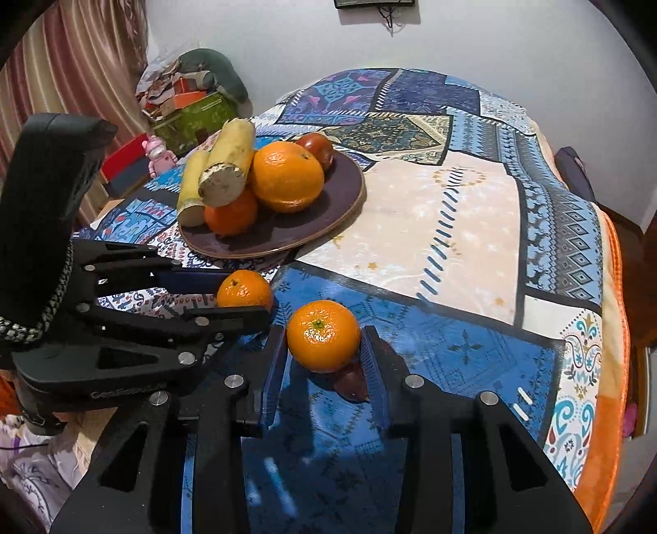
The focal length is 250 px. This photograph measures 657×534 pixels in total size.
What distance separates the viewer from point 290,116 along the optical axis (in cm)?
48.4

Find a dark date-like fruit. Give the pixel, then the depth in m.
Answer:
[349, 382], 0.122 m

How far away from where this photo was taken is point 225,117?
136.9cm

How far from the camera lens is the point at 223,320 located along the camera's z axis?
12.6 centimetres

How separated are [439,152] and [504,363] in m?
0.308

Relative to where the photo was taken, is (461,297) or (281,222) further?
(281,222)

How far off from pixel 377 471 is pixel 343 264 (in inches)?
5.41

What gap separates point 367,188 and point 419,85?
0.414m

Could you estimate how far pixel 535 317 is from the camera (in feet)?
0.393

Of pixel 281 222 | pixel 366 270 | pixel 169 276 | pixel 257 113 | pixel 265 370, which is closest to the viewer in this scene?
pixel 265 370

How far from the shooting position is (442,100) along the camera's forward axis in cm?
36.9

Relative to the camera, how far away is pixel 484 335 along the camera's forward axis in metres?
0.127

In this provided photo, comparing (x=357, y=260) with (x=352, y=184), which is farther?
(x=352, y=184)

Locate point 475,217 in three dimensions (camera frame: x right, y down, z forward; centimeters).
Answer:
(12.2, -4.5, 17.2)

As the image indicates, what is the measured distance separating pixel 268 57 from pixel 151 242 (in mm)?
1537

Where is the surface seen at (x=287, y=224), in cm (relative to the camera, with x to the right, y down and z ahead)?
(-3.0, -4.4, 22.3)

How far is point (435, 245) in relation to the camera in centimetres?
17.1

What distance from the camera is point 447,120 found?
1.132 feet
